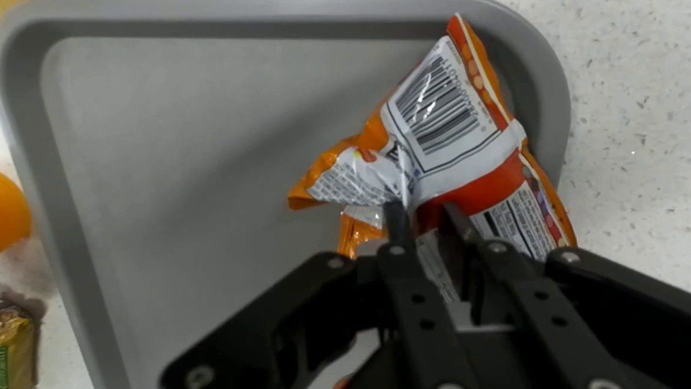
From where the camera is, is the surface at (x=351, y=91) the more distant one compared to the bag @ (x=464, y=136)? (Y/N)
Y
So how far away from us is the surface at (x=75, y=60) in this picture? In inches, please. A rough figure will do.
9
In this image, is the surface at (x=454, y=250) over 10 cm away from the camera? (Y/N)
Y
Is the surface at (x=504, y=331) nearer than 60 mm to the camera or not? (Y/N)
N
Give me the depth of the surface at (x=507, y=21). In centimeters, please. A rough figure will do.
17
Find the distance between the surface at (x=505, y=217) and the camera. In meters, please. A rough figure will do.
0.18
